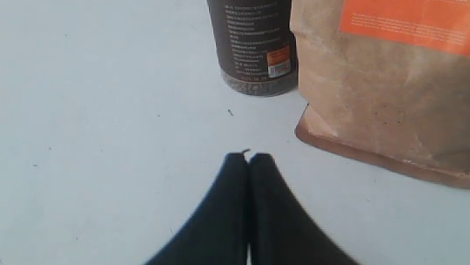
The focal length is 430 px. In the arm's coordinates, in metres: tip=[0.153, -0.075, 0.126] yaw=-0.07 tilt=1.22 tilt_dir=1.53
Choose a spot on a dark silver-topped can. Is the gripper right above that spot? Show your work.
Dark silver-topped can: pixel (250, 1)
Spot straight below the gripper: below the image
Offset right in the image ~ 0.000 m
Offset up in the image ~ 0.163 m
Image right, in the arm's axes = (cos(yaw), sin(yaw)) = (cos(-0.07), sin(-0.07)) = (0.998, -0.070)
Image up, in the arm's axes = (-sin(yaw), cos(yaw)) = (0.070, 0.998)
Move = offset right * image right + offset up * image up = 0.000 * (0.998, -0.070) + 0.163 * (0.070, 0.998) = (0.011, 0.163) m
Target = tip + move = (0.153, -0.075) + (0.011, 0.163) = (0.164, 0.088) m
Length of the move = sqrt(0.011**2 + 0.163**2) = 0.163 m
Lined up (within 0.02 m)? 0.163 >= 0.02, so no
